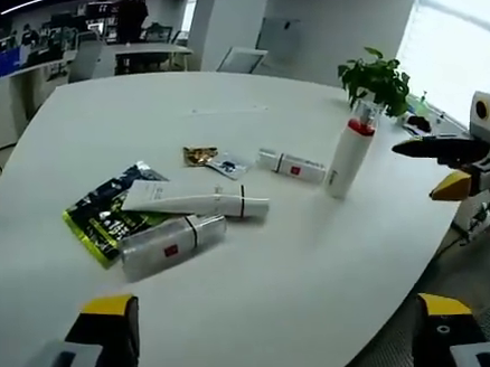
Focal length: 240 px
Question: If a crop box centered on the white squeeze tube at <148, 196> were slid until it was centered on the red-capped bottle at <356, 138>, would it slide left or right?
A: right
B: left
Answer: A

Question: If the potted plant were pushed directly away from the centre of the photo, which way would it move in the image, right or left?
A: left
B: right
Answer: B

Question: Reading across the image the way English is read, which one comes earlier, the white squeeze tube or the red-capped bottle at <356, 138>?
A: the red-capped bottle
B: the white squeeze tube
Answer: B

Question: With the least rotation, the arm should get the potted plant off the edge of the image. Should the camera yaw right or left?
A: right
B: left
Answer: B

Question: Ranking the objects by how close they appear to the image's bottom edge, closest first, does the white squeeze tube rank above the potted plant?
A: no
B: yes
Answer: B

